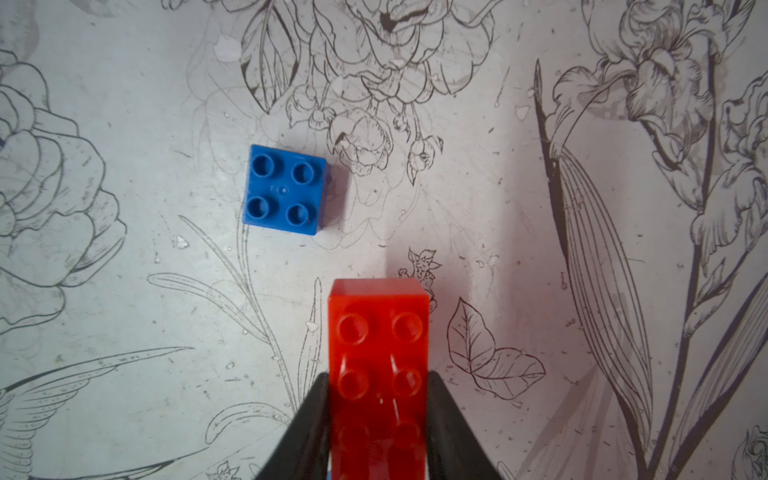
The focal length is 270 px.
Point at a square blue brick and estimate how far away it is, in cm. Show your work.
Location: (284, 204)
Opposite edges: (246, 184), (323, 196)
Span in the image = sqrt((323 - 246)^2 + (196 - 184)^2) = 78 px
Physical span ≈ 3.1 cm
Distance from the camera = focal length * physical span / span in the image = 270 * 3.1 / 78 = 10.7 cm
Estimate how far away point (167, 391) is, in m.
0.140
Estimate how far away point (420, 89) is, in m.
0.131
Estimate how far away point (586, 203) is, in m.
0.143
